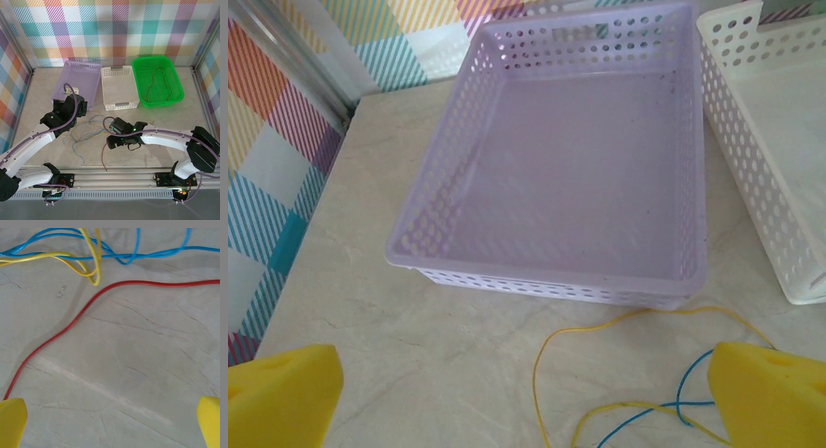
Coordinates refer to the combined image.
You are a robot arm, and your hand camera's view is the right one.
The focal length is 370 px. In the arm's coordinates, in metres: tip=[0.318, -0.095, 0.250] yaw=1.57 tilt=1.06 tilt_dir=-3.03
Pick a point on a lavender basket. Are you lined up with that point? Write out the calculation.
Lavender basket: at (546, 274)
Where the gripper would land if lowered vertically: (586, 433)
Error right in the picture ≈ -0.013 m
Error up in the picture ≈ 0.096 m
Picture right, in the arm's axes = (cos(yaw), sin(yaw)) = (cos(1.57), sin(1.57)) = (0.001, 1.000)
Picture up, in the arm's axes = (-sin(yaw), cos(yaw)) = (-1.000, 0.001)
Move = error right × picture right + error up × picture up = -0.013 × (0.001, 1.000) + 0.096 × (-1.000, 0.001) = (-0.096, -0.013) m
Goal = tip + move = (0.318, -0.095) + (-0.096, -0.013) = (0.222, -0.108) m
Distance to move = √((-0.096)² + (-0.013)²) = 0.097 m
Lined up (within 0.02 m)? 0.097 ≥ 0.02, so no
